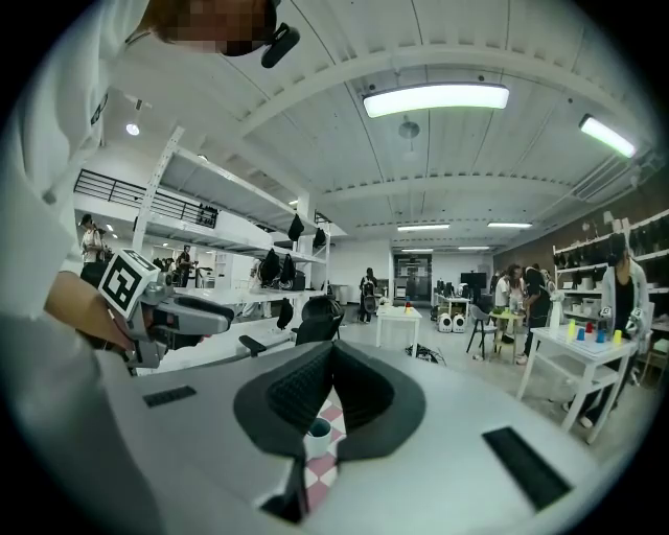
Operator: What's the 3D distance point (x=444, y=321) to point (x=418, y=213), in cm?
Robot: Approximately 267cm.
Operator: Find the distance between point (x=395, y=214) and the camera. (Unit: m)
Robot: Approximately 3.71m.
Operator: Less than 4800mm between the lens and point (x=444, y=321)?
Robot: Yes.
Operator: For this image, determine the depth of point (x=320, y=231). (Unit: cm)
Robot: Approximately 187cm.
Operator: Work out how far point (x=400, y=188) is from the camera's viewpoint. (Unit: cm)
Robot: Approximately 237cm.
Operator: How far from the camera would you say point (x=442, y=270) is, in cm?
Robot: Approximately 472cm.
